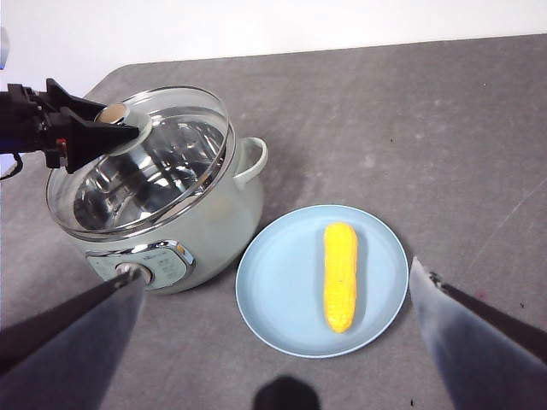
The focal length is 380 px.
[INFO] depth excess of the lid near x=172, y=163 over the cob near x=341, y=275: 144 millimeters.
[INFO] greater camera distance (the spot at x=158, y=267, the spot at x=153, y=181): The spot at x=153, y=181.
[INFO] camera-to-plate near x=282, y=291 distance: 456 millimeters.
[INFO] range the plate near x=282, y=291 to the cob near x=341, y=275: 80 millimeters.
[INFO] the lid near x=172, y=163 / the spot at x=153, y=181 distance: 37 millimeters.
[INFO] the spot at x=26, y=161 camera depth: 823 millimeters.
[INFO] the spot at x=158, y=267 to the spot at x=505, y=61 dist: 627 millimeters.
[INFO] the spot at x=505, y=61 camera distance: 637 millimeters.
